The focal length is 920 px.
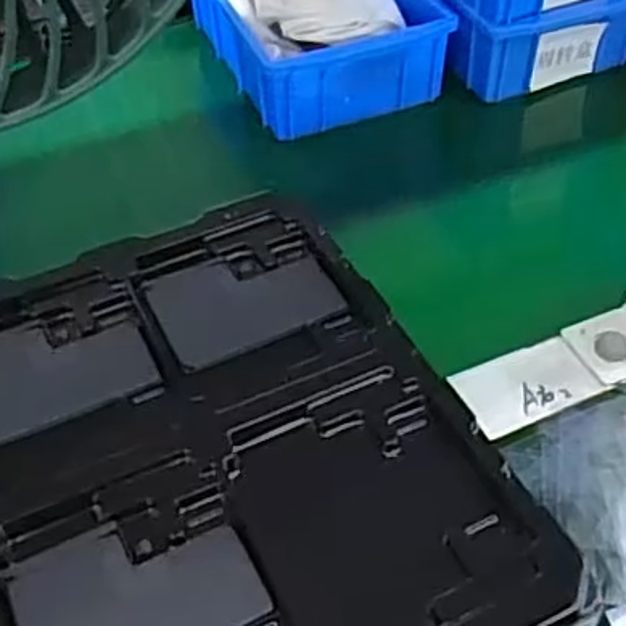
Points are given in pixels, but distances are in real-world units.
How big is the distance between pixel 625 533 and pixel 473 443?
0.076m

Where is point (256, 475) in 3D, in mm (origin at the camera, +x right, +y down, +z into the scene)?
(-25, 71, 406)

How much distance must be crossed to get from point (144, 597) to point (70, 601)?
1.13 inches

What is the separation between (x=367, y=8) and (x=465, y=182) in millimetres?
151

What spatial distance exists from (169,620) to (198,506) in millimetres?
50

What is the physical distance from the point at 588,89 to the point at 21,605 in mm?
526

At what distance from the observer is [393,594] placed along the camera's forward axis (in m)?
0.363

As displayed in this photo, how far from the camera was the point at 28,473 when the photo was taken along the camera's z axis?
1.329 feet

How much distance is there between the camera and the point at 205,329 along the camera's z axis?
0.465m

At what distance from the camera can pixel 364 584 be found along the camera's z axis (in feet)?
1.202

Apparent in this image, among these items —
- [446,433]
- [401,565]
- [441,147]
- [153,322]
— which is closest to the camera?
[401,565]

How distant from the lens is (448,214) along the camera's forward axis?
0.702 meters

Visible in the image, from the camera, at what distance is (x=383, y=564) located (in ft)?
1.227

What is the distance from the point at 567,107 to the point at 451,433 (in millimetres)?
360

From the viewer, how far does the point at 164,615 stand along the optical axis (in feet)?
1.192

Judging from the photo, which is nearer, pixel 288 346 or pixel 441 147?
pixel 288 346

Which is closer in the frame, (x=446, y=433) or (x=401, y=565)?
(x=401, y=565)

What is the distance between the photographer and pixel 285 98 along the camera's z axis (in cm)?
59.1

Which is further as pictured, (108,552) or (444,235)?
(444,235)

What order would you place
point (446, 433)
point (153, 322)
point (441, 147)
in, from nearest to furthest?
point (446, 433) < point (153, 322) < point (441, 147)

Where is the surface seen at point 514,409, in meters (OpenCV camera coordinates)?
(0.099, 0.047, 0.455)

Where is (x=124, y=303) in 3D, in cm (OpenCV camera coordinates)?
(-9.8, -0.5, 47.8)

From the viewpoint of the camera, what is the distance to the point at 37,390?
0.444 meters
